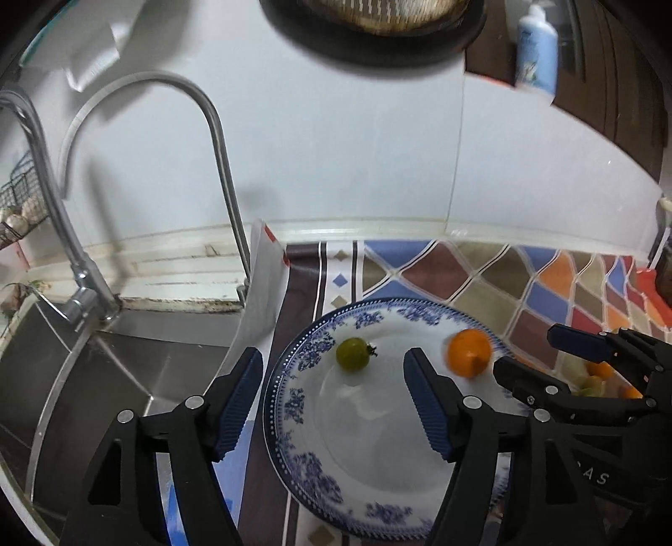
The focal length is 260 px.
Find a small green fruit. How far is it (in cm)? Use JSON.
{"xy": [353, 354], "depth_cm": 20.2}
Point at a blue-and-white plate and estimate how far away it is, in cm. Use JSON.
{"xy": [307, 349], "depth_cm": 21.8}
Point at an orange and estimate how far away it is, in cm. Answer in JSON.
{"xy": [469, 352], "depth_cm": 18.2}
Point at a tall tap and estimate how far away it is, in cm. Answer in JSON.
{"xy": [219, 139], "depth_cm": 15.3}
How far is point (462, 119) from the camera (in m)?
0.213
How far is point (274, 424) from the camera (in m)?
0.163
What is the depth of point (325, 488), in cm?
12.9
